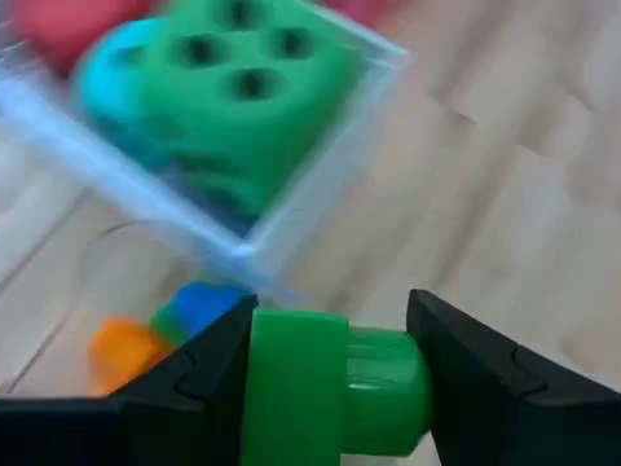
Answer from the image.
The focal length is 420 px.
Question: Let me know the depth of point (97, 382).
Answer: Approx. 9.1in

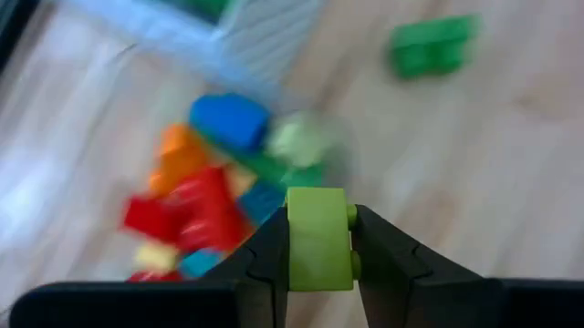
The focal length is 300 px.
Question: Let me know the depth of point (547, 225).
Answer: Approx. 9.5in

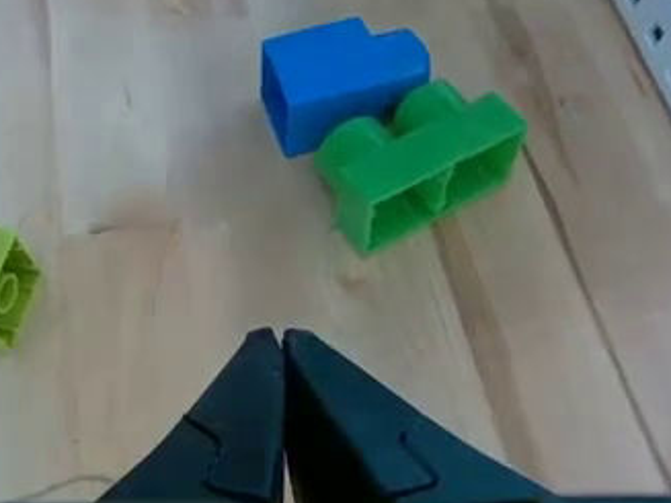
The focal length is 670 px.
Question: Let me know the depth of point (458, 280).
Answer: Approx. 9.5in

